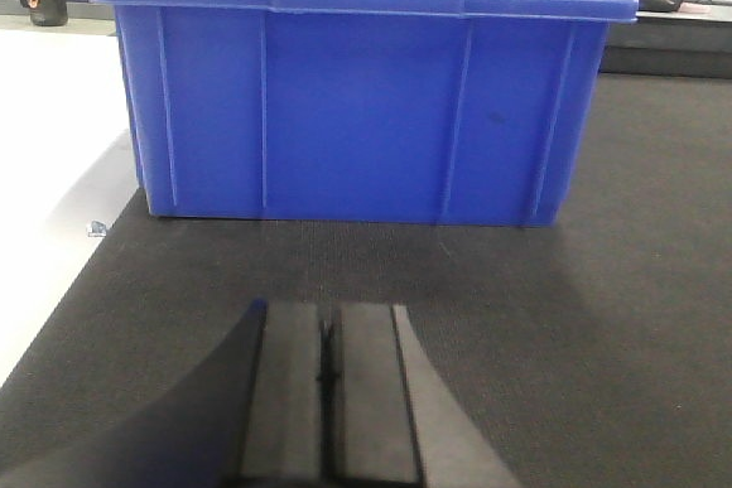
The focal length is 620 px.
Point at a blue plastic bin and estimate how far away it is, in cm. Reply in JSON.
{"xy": [352, 101], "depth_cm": 42.7}
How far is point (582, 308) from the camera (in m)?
0.38
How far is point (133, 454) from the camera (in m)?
0.07
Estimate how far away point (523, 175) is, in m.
0.46
